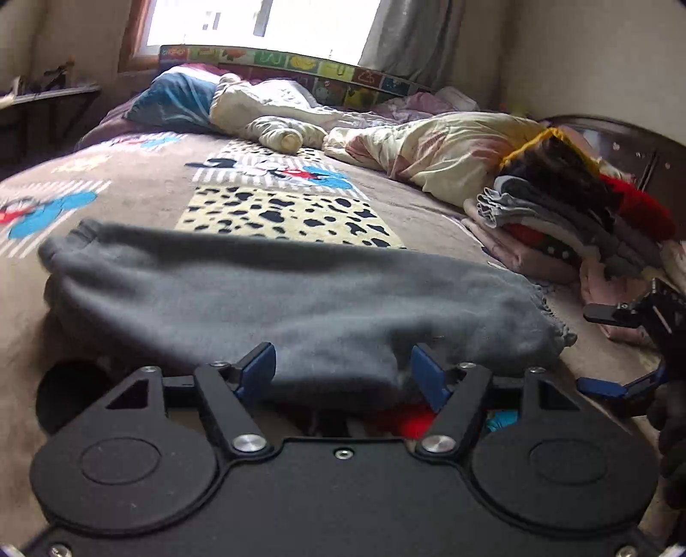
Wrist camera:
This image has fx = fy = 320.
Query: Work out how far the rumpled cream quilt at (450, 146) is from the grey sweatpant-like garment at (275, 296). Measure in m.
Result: Estimated: 0.646 m.
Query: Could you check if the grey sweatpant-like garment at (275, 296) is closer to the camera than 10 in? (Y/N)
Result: Y
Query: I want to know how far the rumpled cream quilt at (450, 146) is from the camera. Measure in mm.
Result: Depth: 671 mm.
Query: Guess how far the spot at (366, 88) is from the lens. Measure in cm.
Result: 134.5 cm or so.
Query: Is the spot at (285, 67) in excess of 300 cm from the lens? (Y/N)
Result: N
